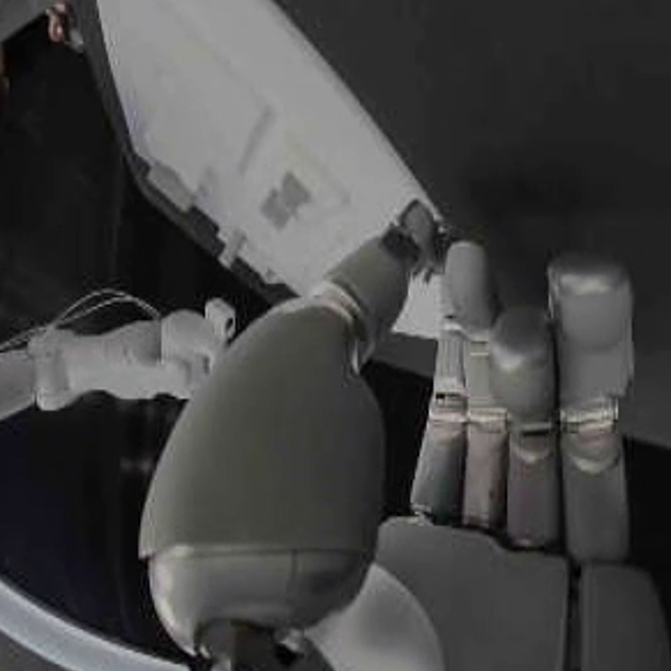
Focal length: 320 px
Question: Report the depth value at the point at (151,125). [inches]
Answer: 10.3 inches

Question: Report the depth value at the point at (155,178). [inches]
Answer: 12.8 inches

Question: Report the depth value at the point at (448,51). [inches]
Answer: 3.6 inches

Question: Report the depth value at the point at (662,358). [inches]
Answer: 4.7 inches

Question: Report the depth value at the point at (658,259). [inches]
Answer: 3.4 inches

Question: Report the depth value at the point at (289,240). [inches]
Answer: 12.8 inches

